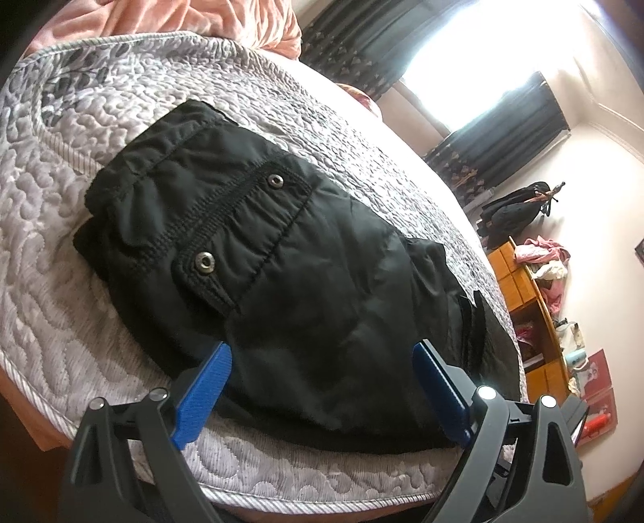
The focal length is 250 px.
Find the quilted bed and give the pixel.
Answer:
[60,250]

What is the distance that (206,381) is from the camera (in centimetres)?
8.0

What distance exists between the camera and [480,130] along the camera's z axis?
2.388m

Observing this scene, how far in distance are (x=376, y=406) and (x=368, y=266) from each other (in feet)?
0.353

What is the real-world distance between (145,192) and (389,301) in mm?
188

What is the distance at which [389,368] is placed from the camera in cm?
17.0

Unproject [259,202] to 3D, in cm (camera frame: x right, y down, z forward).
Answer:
(-3.9, -4.5, 14.9)

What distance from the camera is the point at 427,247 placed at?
27.4 centimetres

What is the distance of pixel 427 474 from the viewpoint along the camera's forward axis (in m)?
0.175

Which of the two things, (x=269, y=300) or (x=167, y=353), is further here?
(x=269, y=300)

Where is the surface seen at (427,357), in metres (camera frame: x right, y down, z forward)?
(0.045, 0.036, 0.095)

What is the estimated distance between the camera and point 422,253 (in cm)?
26.2

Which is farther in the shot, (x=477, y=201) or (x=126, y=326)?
(x=477, y=201)

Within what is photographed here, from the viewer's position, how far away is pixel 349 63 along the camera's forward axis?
2.105 meters

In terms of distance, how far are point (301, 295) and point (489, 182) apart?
3.955m

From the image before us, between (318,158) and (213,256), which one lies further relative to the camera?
(318,158)

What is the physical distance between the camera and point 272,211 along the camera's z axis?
15.2cm

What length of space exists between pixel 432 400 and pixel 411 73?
346.9 centimetres
